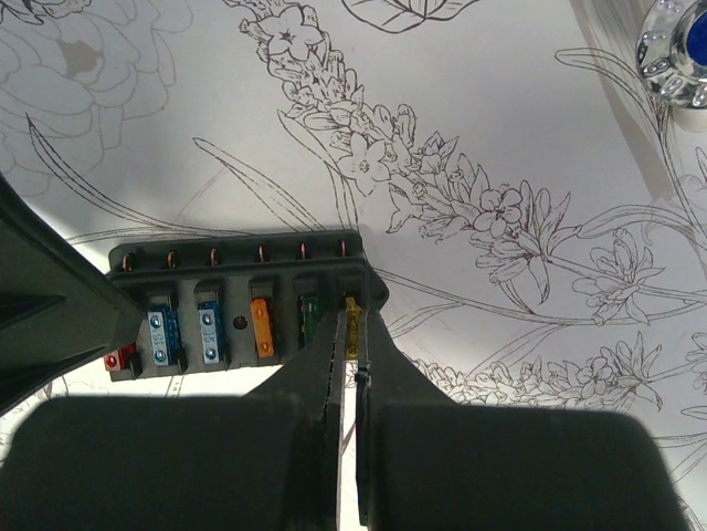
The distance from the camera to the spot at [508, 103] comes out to 17.5 centimeters.
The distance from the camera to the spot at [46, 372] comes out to 11.0 centimeters.
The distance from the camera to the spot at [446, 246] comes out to 18.5 centimeters.
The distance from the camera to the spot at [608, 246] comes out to 19.8 centimeters.
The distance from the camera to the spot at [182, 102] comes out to 15.6 centimeters.
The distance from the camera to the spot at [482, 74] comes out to 17.1 centimeters.
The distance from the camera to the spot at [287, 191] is 17.0 centimeters.
